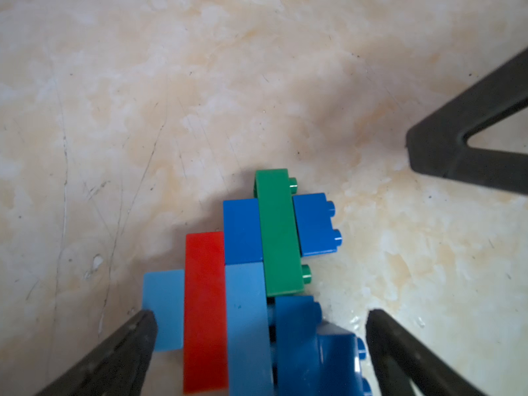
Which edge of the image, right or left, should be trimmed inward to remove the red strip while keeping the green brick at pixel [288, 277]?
left
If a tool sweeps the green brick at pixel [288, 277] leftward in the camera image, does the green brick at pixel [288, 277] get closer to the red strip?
yes
